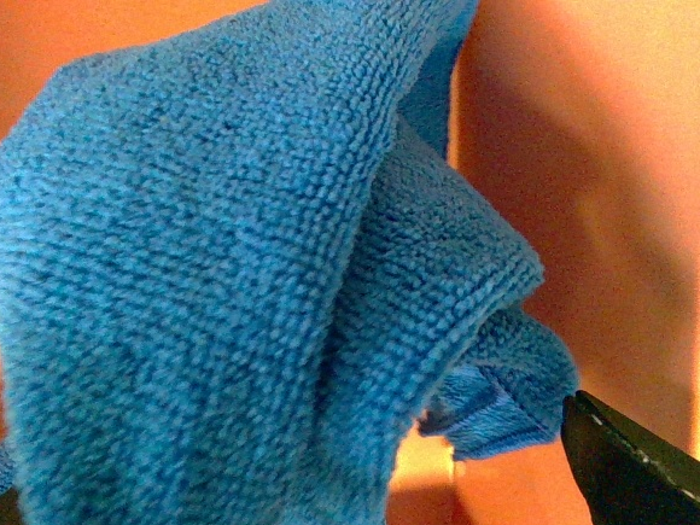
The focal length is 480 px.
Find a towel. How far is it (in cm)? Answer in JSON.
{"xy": [245, 274], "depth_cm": 5.9}
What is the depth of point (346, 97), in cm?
6.8
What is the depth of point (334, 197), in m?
0.062
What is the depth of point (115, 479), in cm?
6.0
